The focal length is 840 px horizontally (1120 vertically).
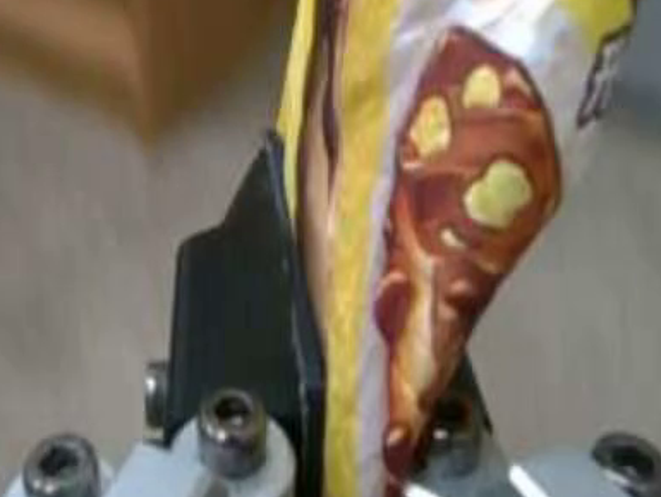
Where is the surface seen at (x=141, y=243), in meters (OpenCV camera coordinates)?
(-0.163, -0.003, 0.706)

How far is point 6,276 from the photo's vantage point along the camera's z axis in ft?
2.18

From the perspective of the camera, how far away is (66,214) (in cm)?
72.4

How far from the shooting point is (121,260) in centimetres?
68.7

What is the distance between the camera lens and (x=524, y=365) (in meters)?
0.64

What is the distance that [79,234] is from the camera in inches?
27.83

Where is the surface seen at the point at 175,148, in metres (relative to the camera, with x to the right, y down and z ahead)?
(-0.151, -0.073, 0.802)

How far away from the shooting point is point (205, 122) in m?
0.84

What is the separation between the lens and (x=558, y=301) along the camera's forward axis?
695mm

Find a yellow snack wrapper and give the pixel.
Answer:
[466,45]

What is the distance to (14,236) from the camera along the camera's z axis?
0.70 m
